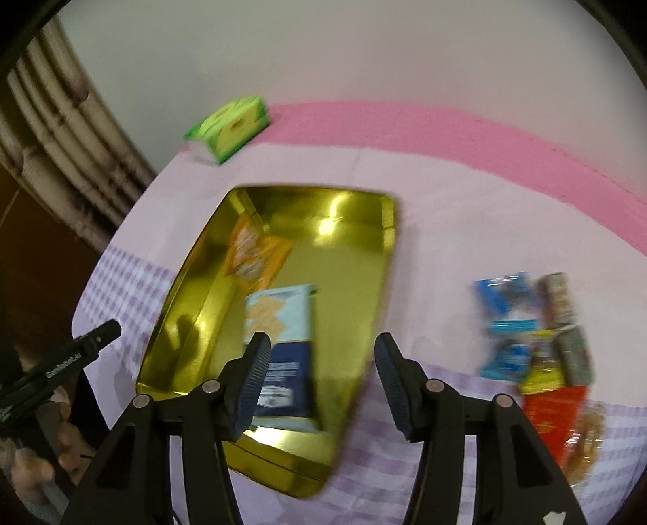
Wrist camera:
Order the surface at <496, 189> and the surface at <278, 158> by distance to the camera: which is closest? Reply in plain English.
Looks like the surface at <496, 189>.

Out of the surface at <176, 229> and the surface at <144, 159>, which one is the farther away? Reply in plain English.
The surface at <144, 159>, it's more distant.

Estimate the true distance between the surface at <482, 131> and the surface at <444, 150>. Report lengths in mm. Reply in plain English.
Roughly 107 millimetres.

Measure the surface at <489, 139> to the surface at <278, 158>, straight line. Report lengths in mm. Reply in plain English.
Straight line: 333 millimetres.

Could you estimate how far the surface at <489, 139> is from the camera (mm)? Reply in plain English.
Roughly 281 millimetres.

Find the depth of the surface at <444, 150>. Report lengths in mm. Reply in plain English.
Somewhere near 284 millimetres.

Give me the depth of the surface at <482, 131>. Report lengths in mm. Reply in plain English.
Looks like 291 millimetres.

